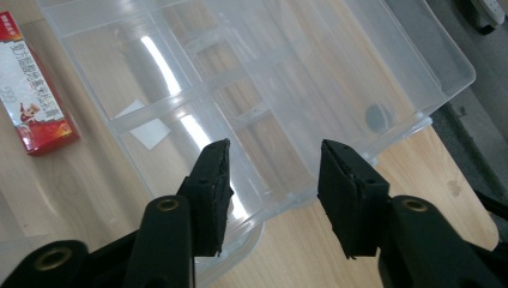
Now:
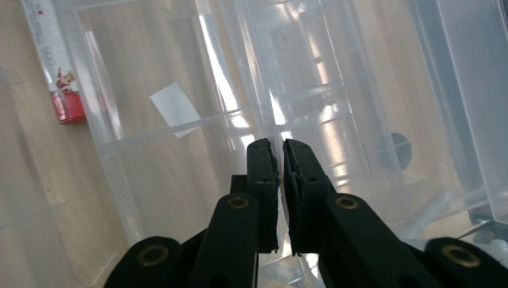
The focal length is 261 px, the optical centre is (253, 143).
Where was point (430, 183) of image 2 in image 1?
[417, 142]
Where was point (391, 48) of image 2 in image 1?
[352, 42]
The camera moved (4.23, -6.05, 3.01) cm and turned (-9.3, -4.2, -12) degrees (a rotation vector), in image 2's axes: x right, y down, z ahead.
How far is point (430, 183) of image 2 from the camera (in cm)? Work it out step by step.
Match in image 1: (417, 142)
Lens distortion: small
Corrected for the turn = (417, 142) rotated by (9.3, 4.2, 12) degrees = (446, 137)
Disparity in y = 137 - 183 = -46 px
Pixels from centre = 137 - 143 = -6 px
Depth = (focal length × move down - pixels from centre × move ahead) / disparity = (261 × (-6.05) - (-6) × 3.01) / (-46) = (-1579.05 - (-18.06)) / (-46) = -1560.99 / (-46) = 33.9 cm
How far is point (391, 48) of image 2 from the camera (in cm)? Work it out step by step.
Match in image 1: (352, 42)
Lens distortion: small
Corrected for the turn = (352, 42) rotated by (9.3, 4.2, 12) degrees = (409, 14)
Disparity in y = 14 - 48 = -34 px
Pixels from centre = 14 - 143 = -129 px
Depth = (focal length × move down - pixels from centre × move ahead) / disparity = (261 × (-6.05) - (-129) × 3.01) / (-34) = (-1579.05 - (-388.29)) / (-34) = -1190.76 / (-34) = 35.0 cm
